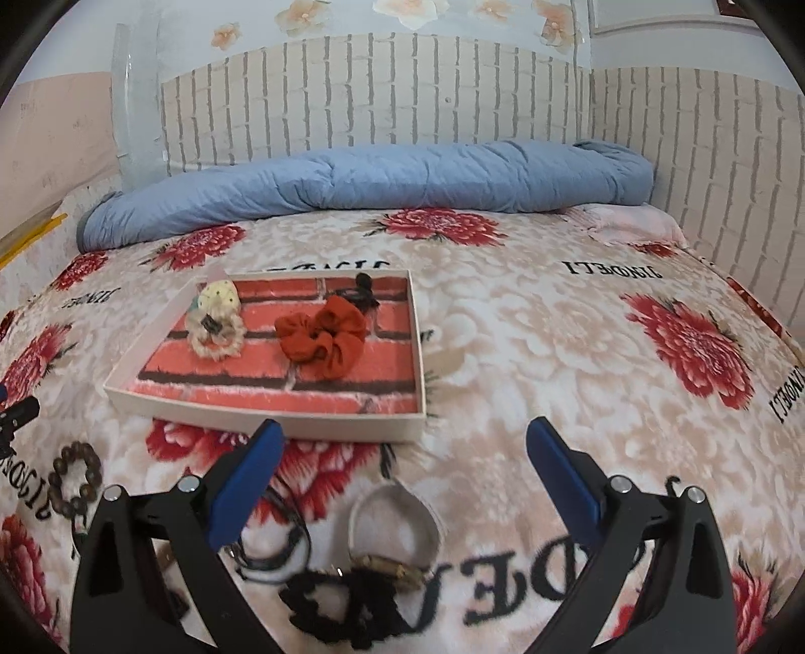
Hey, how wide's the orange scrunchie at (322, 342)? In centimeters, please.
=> Just about 8.8 centimeters.
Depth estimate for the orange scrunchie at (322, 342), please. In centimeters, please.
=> I'd say 27.6 centimeters.
